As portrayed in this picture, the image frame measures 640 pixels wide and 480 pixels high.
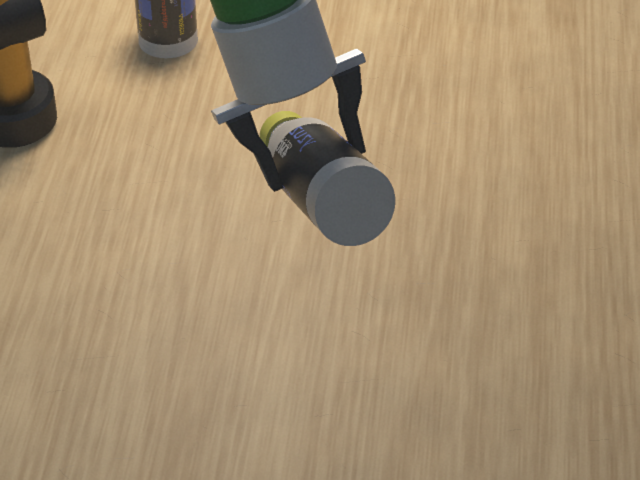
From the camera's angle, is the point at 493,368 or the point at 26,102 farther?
the point at 26,102

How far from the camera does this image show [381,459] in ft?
3.80

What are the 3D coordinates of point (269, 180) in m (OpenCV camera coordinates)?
(-0.028, -0.033, 0.908)

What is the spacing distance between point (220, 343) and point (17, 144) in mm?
287

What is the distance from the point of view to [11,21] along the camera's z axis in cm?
132.7

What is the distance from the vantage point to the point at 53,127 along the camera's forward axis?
4.646 feet

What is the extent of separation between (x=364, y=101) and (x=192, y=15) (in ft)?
0.58

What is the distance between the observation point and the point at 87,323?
125.4cm

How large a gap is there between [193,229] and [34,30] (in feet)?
0.69

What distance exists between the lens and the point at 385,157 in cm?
139.4

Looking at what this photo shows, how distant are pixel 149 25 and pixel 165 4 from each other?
3.0 centimetres

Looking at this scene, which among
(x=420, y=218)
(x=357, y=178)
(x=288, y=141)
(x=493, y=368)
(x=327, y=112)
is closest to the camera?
(x=357, y=178)

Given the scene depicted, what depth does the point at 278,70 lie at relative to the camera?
0.86 m

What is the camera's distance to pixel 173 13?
4.793ft

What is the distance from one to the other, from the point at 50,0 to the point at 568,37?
1.593 ft

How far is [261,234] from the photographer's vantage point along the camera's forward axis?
1325mm

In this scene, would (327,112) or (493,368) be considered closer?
(493,368)

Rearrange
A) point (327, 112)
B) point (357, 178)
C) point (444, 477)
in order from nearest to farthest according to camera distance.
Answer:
point (357, 178) < point (444, 477) < point (327, 112)

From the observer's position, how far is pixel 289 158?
0.90m

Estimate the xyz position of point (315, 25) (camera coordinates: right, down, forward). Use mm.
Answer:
(-2, -113, 869)

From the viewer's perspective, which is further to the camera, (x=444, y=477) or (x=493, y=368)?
(x=493, y=368)

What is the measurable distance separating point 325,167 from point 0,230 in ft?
1.75

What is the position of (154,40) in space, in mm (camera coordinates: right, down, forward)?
(-148, -179, 1481)
